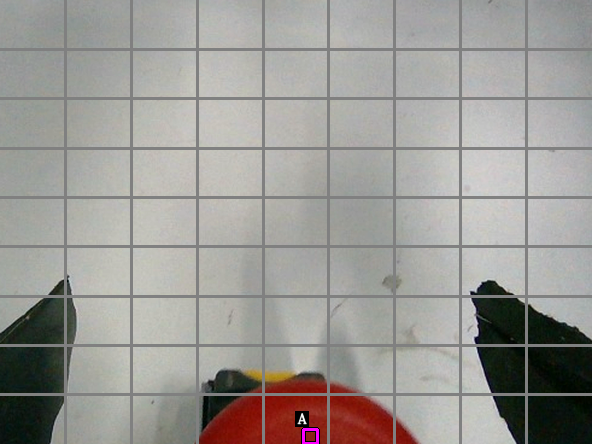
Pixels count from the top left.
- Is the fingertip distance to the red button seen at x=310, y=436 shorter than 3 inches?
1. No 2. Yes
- 2. Yes
